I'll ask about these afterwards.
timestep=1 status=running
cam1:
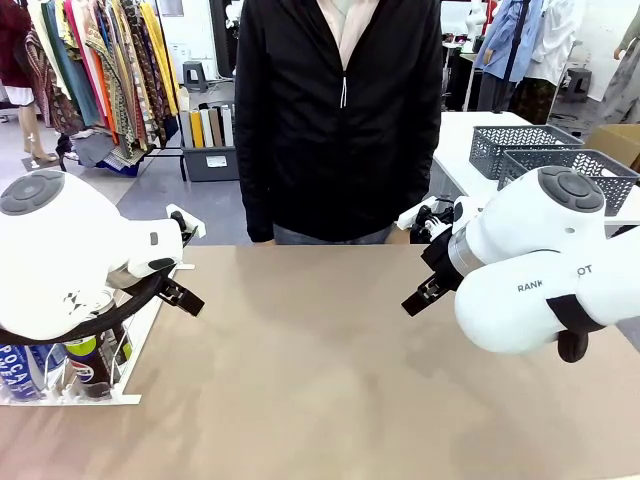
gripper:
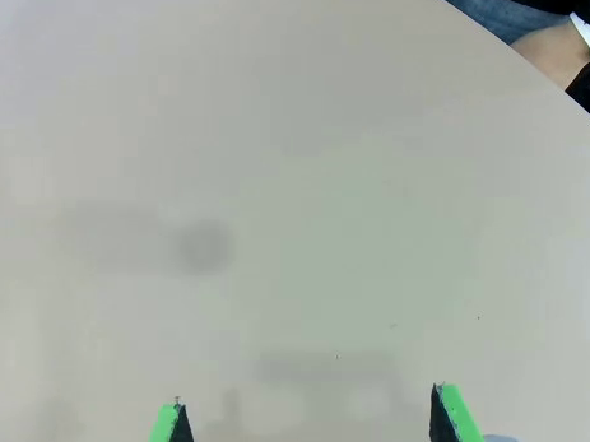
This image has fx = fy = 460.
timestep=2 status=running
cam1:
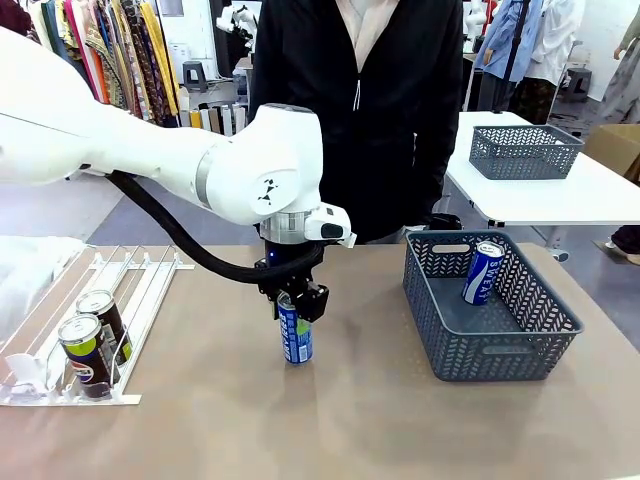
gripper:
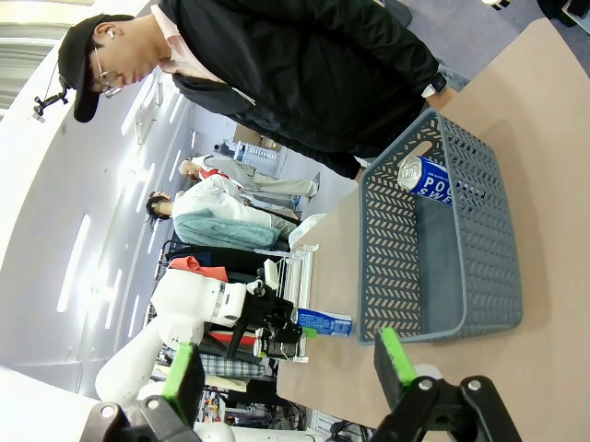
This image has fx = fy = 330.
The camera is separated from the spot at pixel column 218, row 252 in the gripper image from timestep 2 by 1.755 meters.
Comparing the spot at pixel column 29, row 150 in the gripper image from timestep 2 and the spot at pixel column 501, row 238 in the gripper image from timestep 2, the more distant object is the spot at pixel column 29, row 150 in the gripper image from timestep 2.
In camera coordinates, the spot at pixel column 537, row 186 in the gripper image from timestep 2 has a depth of 0.361 meters.
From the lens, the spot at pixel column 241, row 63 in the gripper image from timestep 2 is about 0.571 meters away.
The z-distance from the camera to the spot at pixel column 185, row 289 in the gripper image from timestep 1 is 0.248 meters.
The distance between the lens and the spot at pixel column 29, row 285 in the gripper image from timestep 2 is 2.059 meters.
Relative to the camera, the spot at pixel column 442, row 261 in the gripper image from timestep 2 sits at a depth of 0.523 meters.
